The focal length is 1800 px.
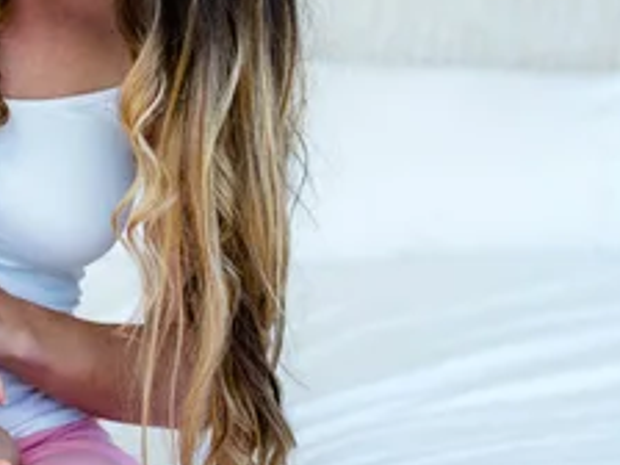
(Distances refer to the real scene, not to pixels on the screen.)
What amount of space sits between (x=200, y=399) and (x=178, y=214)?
0.53 feet

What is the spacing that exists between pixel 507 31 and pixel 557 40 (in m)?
0.09

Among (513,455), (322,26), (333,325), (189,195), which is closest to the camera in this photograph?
(189,195)

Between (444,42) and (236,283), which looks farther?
(444,42)

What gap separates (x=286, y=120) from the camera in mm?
1631

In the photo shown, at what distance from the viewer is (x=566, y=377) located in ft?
7.60

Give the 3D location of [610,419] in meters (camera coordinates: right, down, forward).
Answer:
(0.35, 0.22, 2.17)

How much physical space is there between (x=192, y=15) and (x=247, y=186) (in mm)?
167

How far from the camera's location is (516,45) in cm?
332

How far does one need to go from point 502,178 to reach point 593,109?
22cm

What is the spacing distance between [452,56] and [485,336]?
0.95m

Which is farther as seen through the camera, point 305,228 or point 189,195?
point 305,228

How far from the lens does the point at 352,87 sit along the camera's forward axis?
10.3 feet

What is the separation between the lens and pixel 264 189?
1.59 metres

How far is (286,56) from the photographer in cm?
160

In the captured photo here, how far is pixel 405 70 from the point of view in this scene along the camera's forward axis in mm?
3172

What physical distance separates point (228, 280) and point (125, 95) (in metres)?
0.19

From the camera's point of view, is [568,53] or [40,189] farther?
[568,53]

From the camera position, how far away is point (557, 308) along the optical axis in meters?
2.64

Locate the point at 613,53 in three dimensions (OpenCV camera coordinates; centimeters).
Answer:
(54, -32, 331)

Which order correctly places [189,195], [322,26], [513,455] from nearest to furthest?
[189,195]
[513,455]
[322,26]

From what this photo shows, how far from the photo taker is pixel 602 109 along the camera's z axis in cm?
311

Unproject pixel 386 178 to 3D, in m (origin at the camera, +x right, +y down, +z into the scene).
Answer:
(0.13, -0.09, 3.02)
